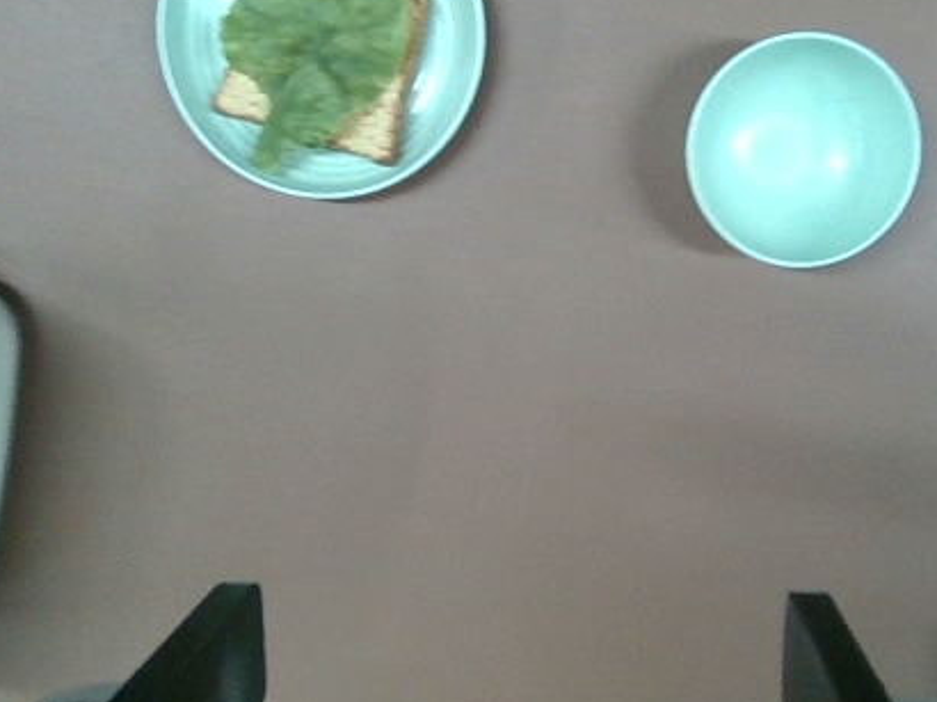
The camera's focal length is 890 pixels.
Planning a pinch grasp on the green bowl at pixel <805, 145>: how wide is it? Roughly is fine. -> 136 mm
